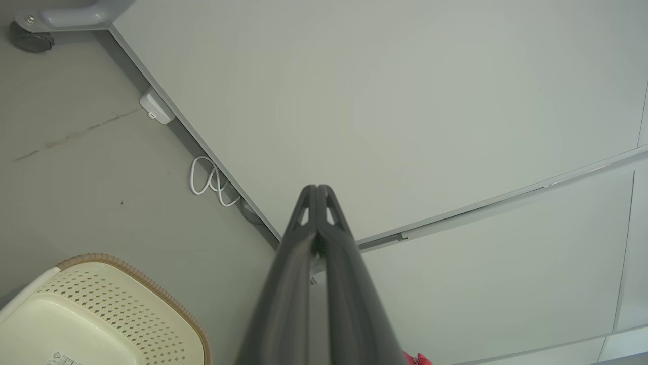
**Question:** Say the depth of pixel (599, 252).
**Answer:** around 0.879 metres

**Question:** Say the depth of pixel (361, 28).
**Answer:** around 0.571 metres

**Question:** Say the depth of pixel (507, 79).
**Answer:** around 0.613 metres

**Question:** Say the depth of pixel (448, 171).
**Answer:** around 0.761 metres

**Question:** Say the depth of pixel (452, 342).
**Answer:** around 1.255 metres

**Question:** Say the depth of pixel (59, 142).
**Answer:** around 0.460 metres

